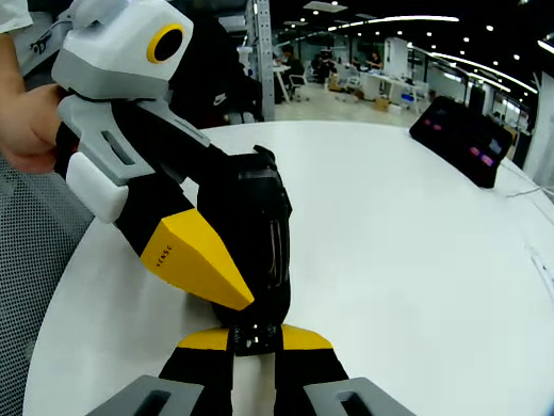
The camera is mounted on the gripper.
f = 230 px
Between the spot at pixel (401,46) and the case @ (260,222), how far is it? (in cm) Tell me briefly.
566.1 centimeters
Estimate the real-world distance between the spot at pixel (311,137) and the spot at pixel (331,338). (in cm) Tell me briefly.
Looks like 36.8 centimeters.
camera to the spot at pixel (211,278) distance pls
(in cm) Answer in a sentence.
The camera is 8.5 centimeters from the spot at pixel (211,278).
